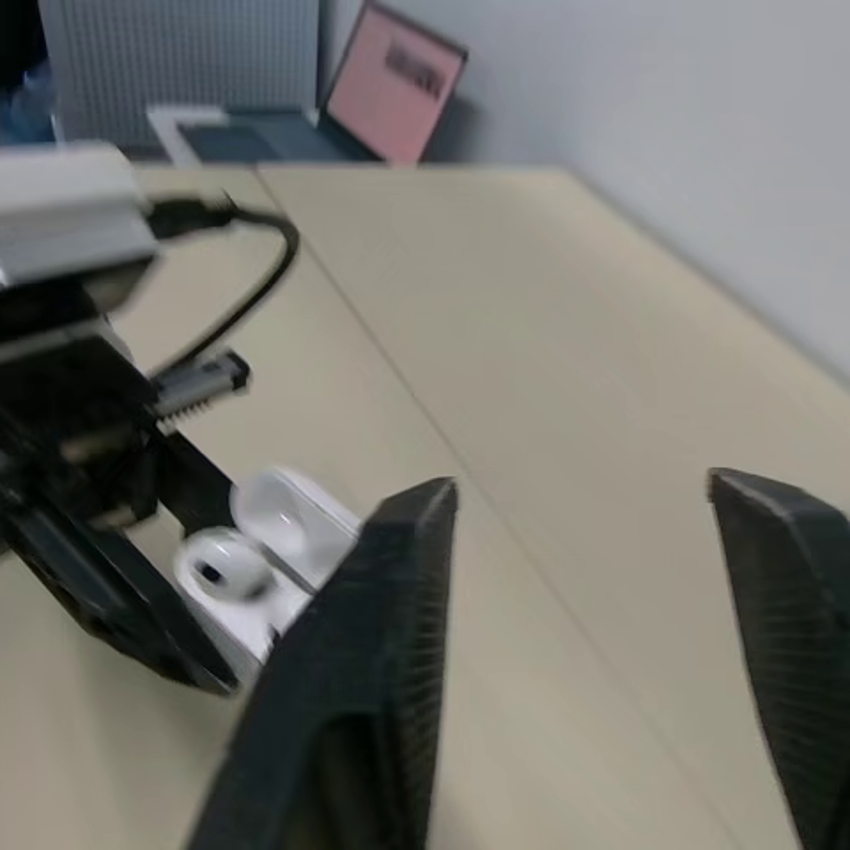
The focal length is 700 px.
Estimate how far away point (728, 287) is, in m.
0.731
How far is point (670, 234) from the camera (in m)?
0.805
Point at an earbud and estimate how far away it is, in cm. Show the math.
Location: (231, 567)
Opposite edges: (197, 534), (258, 596)
Apparent size = √((258 - 197)² + (596 - 534)²) = 87 px
Physical size ≈ 2.3 cm
Depth = focal length · physical size / apparent size = 700 · 2.3 / 87 = 18.5 cm
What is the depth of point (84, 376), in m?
0.183
